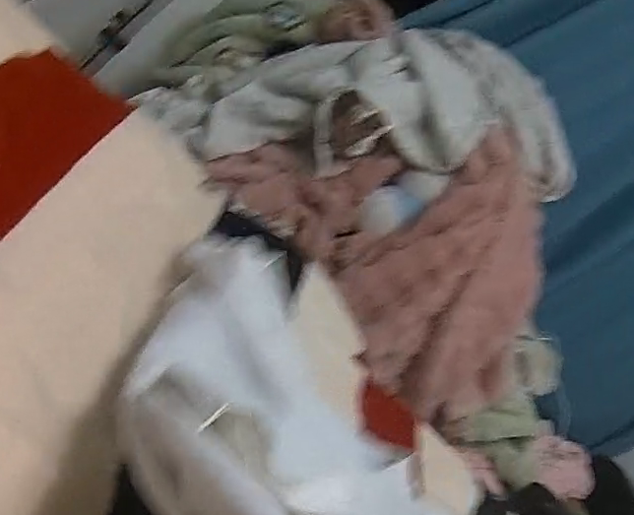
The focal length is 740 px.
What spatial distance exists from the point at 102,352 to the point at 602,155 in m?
1.67

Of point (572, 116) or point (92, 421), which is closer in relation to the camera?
point (92, 421)

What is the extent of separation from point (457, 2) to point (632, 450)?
142.3 centimetres

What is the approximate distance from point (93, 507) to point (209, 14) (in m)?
1.34

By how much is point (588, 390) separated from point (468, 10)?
47.34 inches

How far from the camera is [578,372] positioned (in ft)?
6.76

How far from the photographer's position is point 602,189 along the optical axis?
1.79 metres

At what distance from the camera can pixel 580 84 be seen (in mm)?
1663

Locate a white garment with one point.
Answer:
(300,444)

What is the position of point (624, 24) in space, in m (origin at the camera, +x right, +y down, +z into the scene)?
(0.705, -0.590, 1.590)

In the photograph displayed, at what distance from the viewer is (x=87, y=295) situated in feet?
1.11

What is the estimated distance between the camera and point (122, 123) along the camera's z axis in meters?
0.49

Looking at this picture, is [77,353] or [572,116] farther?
[572,116]

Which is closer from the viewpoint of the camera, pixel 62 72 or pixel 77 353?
pixel 77 353

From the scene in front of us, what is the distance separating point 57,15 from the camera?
4.737ft

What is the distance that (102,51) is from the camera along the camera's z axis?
1.35 m

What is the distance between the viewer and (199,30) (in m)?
1.42

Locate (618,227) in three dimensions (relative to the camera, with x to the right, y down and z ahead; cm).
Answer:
(77.5, -10.6, 181.5)
